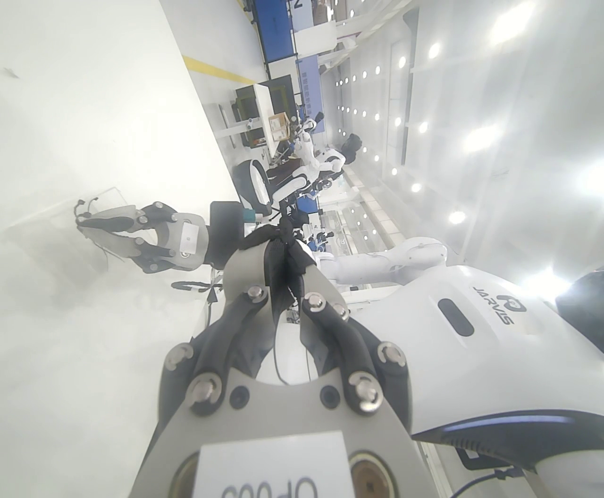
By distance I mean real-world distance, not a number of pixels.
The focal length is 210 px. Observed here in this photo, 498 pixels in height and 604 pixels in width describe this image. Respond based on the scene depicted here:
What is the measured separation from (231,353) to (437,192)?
564.4 cm

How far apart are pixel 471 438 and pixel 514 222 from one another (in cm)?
465.0

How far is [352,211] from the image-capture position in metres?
5.90

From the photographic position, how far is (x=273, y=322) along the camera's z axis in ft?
0.32

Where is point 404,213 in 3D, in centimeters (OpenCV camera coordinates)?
(288.9, -84.7, 532.0)

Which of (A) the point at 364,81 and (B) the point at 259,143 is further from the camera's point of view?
(A) the point at 364,81

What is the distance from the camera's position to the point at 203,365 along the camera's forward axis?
0.218 ft

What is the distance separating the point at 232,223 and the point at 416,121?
19.644 feet

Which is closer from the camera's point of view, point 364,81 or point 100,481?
point 100,481

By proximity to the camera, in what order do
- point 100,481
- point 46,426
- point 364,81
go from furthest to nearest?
point 364,81 → point 100,481 → point 46,426

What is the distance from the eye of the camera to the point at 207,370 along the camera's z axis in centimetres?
6.5

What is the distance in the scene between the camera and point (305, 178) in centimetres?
248.0

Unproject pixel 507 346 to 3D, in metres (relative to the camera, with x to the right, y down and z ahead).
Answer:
(0.296, 0.135, 0.288)

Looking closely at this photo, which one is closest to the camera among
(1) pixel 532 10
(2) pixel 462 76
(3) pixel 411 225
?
(1) pixel 532 10

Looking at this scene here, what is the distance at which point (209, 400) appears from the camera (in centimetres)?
5.8

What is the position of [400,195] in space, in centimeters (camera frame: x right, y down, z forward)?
(289.5, -137.2, 551.3)

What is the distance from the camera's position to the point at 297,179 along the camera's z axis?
2517 mm

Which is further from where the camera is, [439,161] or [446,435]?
[439,161]

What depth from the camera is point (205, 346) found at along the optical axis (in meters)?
0.07

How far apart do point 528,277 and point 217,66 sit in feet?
17.93

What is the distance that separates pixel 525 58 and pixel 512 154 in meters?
1.24

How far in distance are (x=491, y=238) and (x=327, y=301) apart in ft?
16.89

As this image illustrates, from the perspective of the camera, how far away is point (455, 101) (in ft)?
12.63
